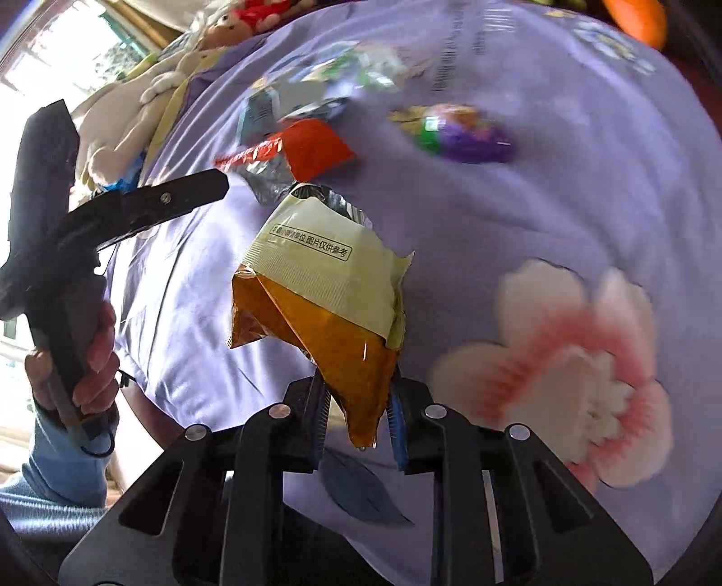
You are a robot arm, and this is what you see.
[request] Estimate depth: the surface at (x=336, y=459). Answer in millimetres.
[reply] About 134 millimetres
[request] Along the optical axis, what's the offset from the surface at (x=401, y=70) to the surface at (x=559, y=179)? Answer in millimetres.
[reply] About -51 millimetres
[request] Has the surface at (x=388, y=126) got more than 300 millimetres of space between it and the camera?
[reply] No
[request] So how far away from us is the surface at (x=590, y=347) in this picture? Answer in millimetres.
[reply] About 104 millimetres
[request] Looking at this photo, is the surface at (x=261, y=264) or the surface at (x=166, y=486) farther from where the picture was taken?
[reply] The surface at (x=261, y=264)
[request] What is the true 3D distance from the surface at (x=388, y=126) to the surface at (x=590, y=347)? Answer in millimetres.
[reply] About 202 millimetres
